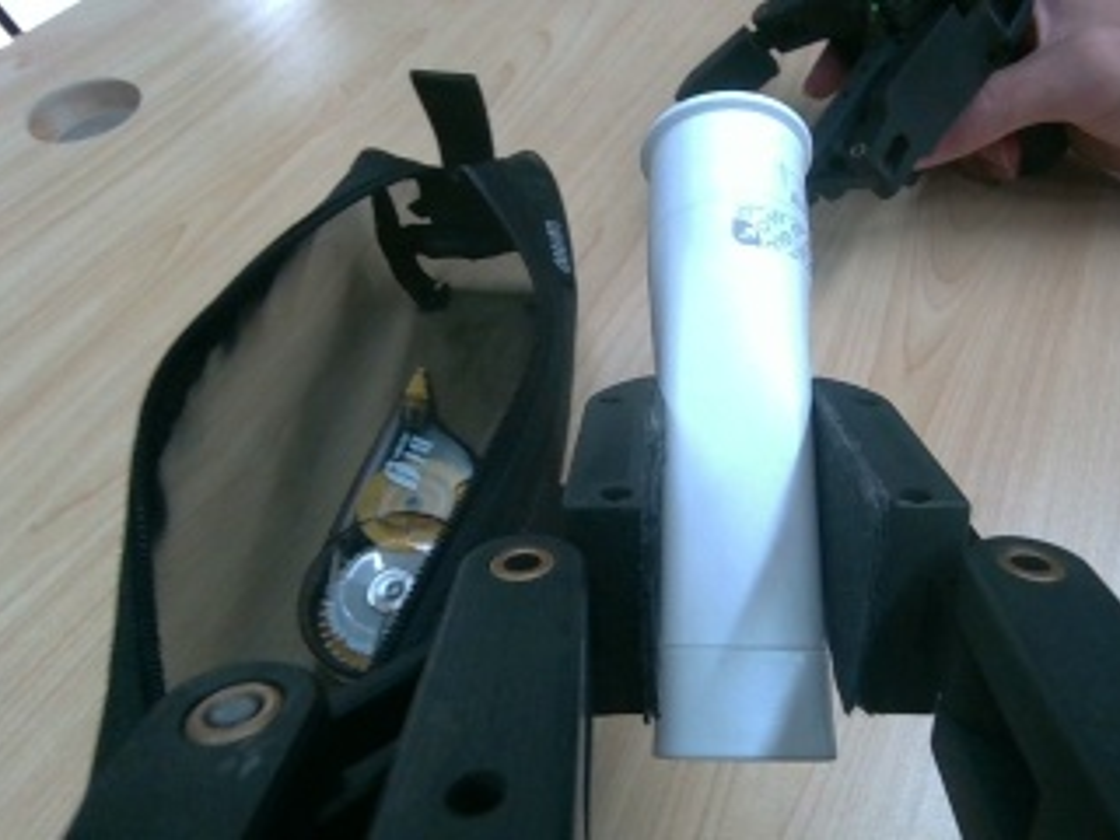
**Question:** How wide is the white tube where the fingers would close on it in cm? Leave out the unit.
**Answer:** 1.9

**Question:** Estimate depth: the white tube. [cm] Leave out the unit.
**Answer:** 10.0

